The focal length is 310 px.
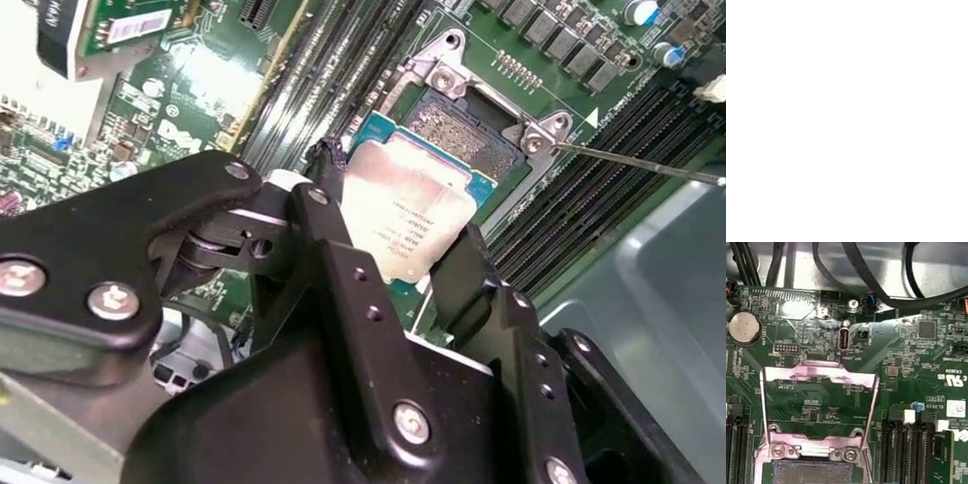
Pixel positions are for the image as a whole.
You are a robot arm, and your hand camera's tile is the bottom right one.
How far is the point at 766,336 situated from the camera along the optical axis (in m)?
0.211

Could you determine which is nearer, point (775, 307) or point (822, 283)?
point (775, 307)

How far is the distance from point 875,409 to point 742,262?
0.139 m

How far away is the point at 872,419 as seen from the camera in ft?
0.684

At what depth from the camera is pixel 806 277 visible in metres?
0.234

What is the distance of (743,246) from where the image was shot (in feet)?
0.742

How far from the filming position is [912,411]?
0.193 metres

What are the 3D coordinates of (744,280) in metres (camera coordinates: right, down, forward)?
(-0.072, -0.058, 0.224)

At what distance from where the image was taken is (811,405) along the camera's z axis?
0.206m

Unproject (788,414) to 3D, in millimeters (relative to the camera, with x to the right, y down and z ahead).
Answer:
(-38, 34, 204)

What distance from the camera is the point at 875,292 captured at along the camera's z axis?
0.191m

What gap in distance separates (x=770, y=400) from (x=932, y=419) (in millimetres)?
105

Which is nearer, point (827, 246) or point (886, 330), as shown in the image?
point (886, 330)

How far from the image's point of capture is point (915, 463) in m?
0.203

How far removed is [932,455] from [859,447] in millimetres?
47
